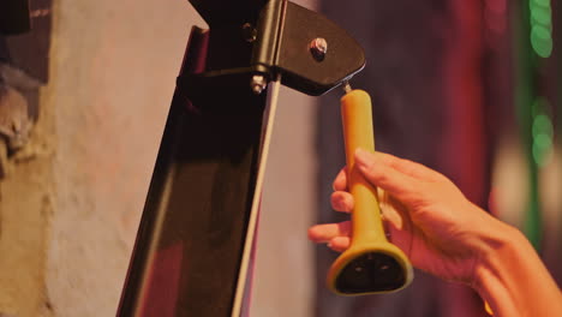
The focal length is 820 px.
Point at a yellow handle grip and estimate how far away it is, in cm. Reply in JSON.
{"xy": [366, 217], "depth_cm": 57.0}
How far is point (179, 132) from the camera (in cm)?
56.3
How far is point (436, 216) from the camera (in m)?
0.650
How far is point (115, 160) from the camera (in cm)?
70.0
